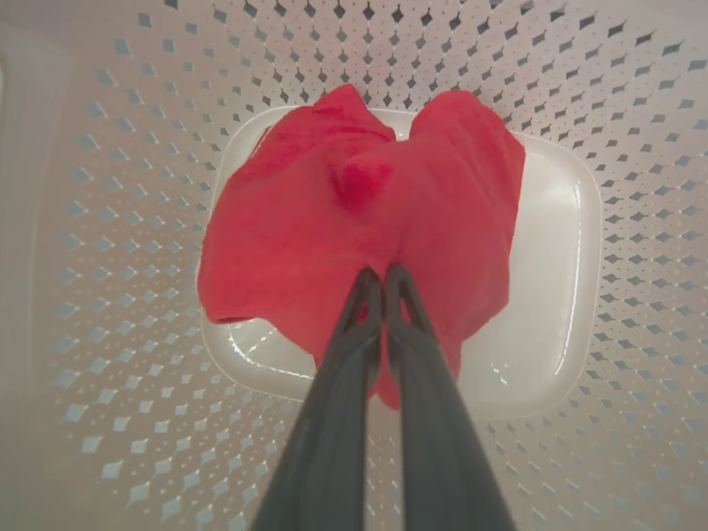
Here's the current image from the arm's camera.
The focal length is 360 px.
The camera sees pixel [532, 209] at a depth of 25.1 centimeters.
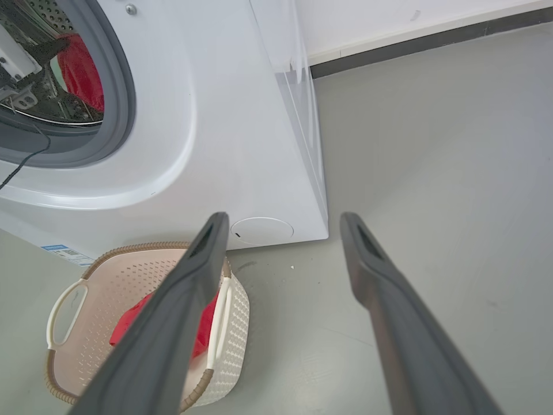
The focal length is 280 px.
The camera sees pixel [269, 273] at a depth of 58.2 centimeters.
